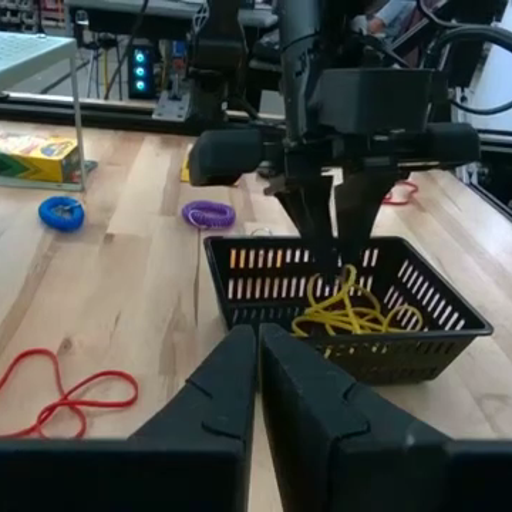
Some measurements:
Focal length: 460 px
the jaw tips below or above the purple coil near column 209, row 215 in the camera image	below
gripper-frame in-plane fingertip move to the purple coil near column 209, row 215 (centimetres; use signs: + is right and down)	[-1.8, 6.4]
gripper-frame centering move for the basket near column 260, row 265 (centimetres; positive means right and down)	[2.2, 6.4]
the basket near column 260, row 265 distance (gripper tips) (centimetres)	23.3
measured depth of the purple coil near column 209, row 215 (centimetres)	47.6
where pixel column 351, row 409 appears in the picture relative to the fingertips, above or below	below
